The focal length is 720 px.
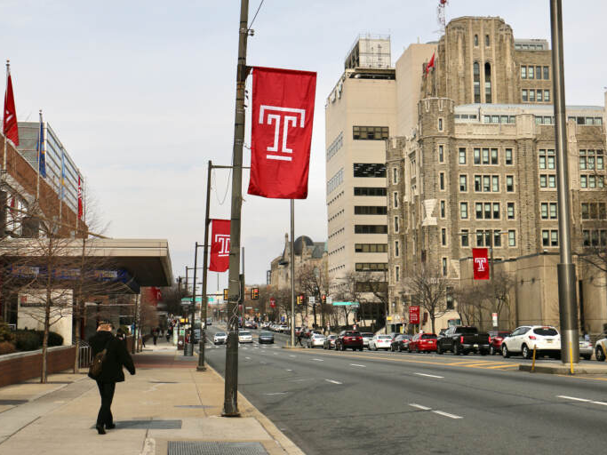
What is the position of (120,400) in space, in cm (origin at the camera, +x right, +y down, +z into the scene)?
(-438, 414, 1724)

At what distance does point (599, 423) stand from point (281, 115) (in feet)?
25.1

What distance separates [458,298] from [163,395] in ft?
195

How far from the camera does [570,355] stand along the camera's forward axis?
22729mm

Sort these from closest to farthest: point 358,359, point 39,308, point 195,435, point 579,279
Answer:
point 195,435 < point 39,308 < point 358,359 < point 579,279

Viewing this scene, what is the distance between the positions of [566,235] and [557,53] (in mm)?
6349

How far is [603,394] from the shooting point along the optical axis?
52.7ft

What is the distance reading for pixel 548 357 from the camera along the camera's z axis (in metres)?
38.0

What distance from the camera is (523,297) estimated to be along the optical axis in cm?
6989

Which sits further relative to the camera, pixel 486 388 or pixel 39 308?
pixel 39 308

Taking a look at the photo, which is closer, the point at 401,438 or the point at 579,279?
the point at 401,438

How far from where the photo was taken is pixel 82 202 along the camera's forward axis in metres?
33.9

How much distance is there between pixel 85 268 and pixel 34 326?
776 cm

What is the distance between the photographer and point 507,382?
2019 centimetres

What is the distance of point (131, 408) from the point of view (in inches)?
605

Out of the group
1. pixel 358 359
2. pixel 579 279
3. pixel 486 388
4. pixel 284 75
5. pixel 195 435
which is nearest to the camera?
pixel 195 435

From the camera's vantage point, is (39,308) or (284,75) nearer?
(284,75)

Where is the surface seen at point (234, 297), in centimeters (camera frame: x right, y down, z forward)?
(-131, 132, 1358)

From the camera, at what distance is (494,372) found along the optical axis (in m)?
24.5

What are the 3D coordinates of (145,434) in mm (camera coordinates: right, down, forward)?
(-2458, 3211, 11184)

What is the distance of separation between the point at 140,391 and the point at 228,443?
1002 centimetres

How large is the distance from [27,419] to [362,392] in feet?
30.3

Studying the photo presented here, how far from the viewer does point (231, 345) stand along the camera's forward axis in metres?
13.4
